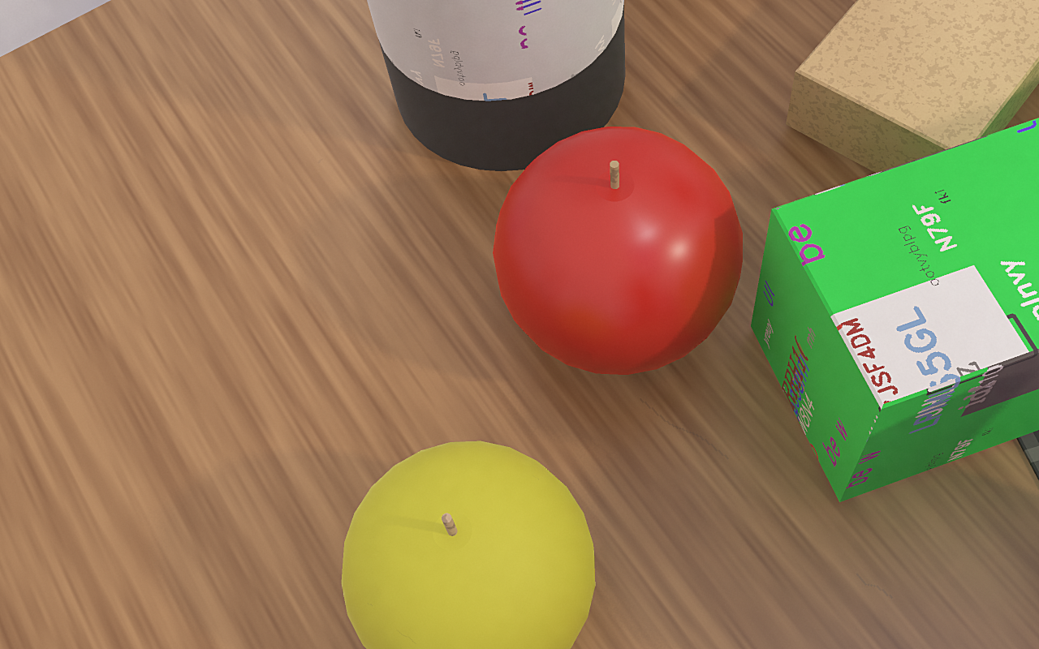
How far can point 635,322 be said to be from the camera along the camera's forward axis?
1.076 ft

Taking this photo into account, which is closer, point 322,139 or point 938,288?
point 938,288

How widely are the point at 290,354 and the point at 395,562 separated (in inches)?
4.82

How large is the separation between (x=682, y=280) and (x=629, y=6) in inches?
6.68

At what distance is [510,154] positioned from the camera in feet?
1.351

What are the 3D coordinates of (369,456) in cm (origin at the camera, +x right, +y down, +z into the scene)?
(-4.8, 4.2, 37.2)

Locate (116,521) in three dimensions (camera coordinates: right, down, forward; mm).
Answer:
(-129, 63, 370)

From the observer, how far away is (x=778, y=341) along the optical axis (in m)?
0.354

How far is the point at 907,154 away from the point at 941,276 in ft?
0.309

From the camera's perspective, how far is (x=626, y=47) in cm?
44.3

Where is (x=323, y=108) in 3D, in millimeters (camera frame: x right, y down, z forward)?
(-75, -83, 442)

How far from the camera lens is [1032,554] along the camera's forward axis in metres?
0.338

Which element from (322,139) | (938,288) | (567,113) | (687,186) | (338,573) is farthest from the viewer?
(322,139)

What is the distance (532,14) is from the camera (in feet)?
1.160

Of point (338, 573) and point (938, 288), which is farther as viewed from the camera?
point (338, 573)

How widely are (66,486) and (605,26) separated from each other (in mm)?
232

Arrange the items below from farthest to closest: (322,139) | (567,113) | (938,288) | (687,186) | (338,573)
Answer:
(322,139), (567,113), (338,573), (687,186), (938,288)

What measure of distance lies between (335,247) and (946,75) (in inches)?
8.50

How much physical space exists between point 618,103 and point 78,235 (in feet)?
0.671

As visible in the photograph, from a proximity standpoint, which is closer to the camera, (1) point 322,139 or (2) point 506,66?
(2) point 506,66

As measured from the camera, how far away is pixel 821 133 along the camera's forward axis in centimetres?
40.7

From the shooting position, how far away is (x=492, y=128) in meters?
0.399

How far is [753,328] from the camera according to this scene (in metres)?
0.377
